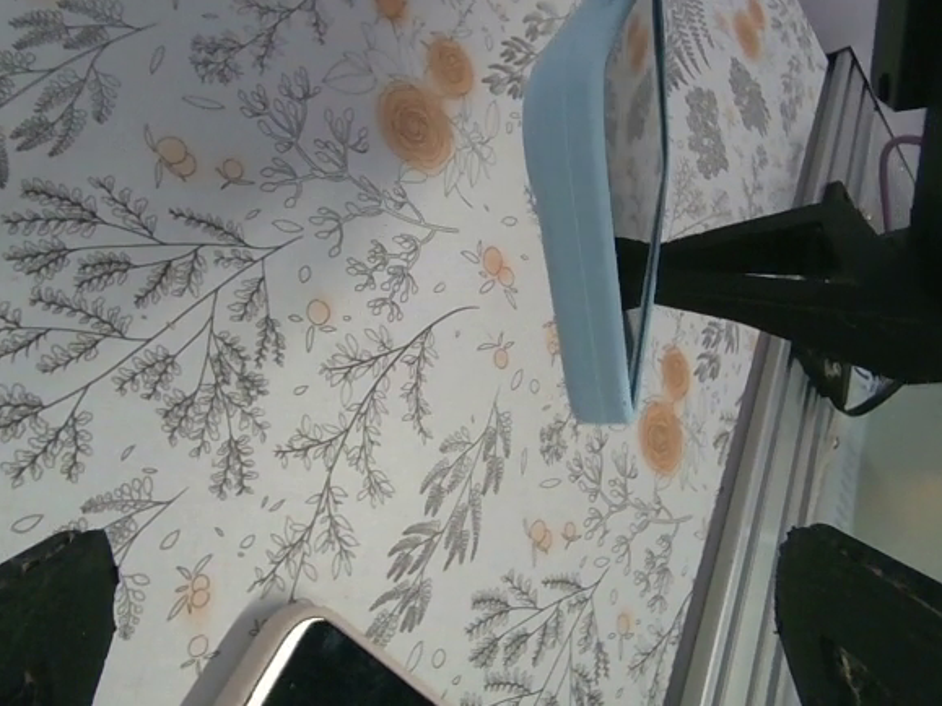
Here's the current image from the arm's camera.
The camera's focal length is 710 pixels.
- Quick one: left or right to back the gripper off from the phone at (313, 664)?
- Right.
- Getting the blue case at (586, 75) to the phone at (313, 664) means moving it which way on screen, right or left?
- Left.
- To end up at the blue case at (586, 75), does the phone at (313, 664) have to move farther from the camera or closer to it?
- Closer.
